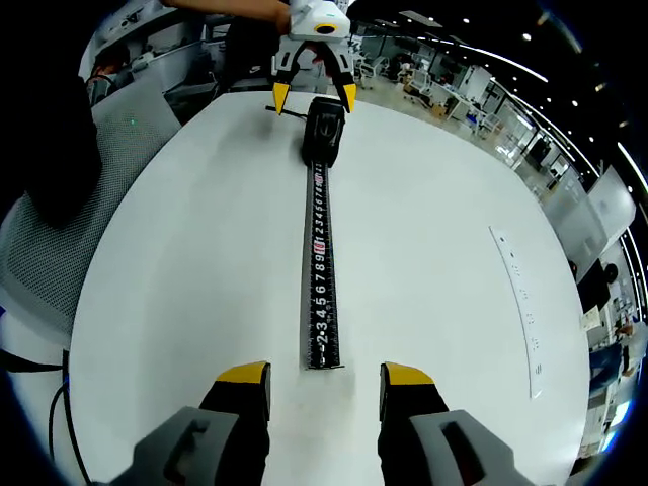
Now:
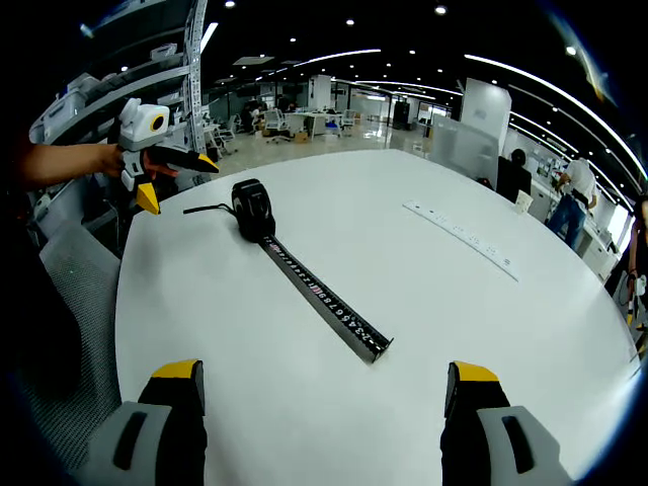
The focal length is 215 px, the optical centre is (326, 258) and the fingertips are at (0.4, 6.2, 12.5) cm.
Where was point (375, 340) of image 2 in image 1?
[328, 350]
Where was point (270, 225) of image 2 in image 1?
[331, 154]
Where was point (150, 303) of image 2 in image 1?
[176, 175]
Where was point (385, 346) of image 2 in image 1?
[331, 366]
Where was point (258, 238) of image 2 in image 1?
[309, 161]
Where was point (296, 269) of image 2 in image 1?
[318, 213]
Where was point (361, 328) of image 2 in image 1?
[326, 325]
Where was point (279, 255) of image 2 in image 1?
[316, 189]
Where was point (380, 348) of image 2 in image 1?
[323, 364]
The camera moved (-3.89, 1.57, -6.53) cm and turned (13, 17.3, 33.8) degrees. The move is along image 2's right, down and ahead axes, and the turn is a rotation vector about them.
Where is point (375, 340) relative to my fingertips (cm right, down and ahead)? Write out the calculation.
Same point in image 1: (328, 350)
Lens distortion: small
With the camera's turn undone = (328, 350) rotated by (-13, -17.3, -33.8) degrees = (336, 413)
Parallax in y = 413 - 340 = 73 px
Pixels from centre = 413 - 258 = 155 px
Depth = (focal length * move down - pixels from centre * move ahead) / parallax = (215 * 1.57 - 155 * (-6.53)) / 73 = (337.55 - (-1012.15)) / 73 = 1349.7 / 73 = 18.5 cm
Right of the camera ≈ 4.6 cm
Down from the camera ≈ 7.5 cm
From the fingertips = (right, down, depth) - fingertips = (4.6, 7.5, 18.5) - (0.4, 6.2, 12.5) = (4.2, 1.3, 6.0) cm
Would closing now pinch that exact spot? no
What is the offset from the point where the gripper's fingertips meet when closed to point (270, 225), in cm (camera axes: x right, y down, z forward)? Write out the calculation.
Same point in image 1: (331, 154)
Lens distortion: small
With the camera's turn undone = (331, 154) rotated by (-13, -17.3, -33.8) degrees = (224, 235)
Parallax in x = 224 - 270 = -46 px
Pixels from centre = 224 - 326 = -102 px
Depth = (focal length * move right - pixels from centre * move ahead) / parallax = (215 * (-3.89) - (-102) * (-6.53)) / (-46) = (-836.35 - 666.06) / (-46) = -1502.41 / (-46) = 32.7 cm
Right of the camera ≈ -8.7 cm
Down from the camera ≈ -5.2 cm
From the fingertips = (right, down, depth) - fingertips = (-8.7, -5.2, 32.7) - (0.4, 6.2, 12.5) = (-9.1, -11.4, 20.2) cm
Would closing now pinch that exact spot? no
